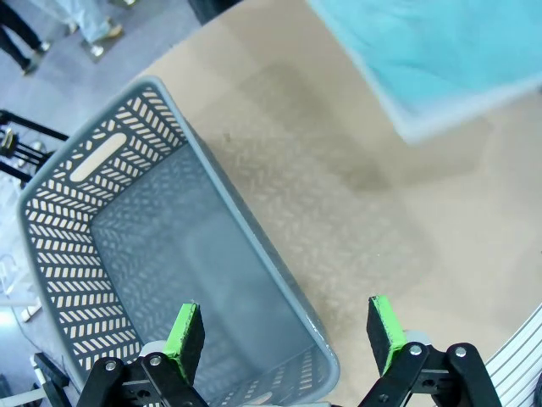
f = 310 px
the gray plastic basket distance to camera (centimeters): 36.3
